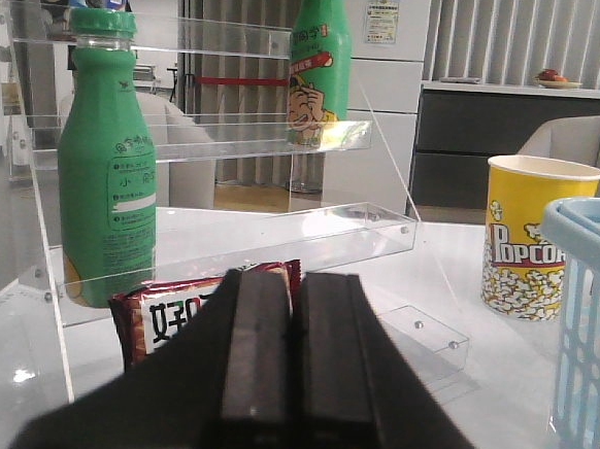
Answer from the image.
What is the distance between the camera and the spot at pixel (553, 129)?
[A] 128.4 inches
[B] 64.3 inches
B
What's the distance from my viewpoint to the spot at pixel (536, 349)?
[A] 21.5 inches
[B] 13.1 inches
A
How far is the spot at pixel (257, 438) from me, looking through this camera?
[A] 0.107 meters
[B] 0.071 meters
B
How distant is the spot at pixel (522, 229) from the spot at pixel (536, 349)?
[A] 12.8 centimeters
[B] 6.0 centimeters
A
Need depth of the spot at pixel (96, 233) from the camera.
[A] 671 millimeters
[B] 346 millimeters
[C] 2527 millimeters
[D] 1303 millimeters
B
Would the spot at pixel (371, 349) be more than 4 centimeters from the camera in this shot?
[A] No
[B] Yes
B
